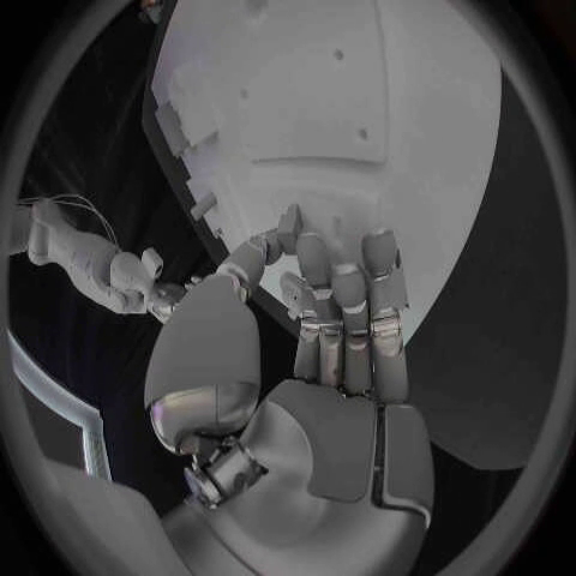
- Checking: how far is pixel x=335, y=259 from my camera right now, in cm? Return JSON.
- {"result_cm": 12.7}
- In this picture, how far from the camera is pixel x=414, y=293, in cm? Return JSON.
- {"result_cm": 10.2}
- Determine the additional camera distance of pixel x=251, y=147 over pixel x=415, y=202. In cm, please. Return JSON.
- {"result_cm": 4.1}
- What's the camera's distance to pixel x=294, y=327, in cm? Return JSON.
- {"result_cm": 39.4}
- Compute the depth of pixel x=279, y=155 in camera coordinates. In cm, please. Return JSON.
- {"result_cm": 9.9}
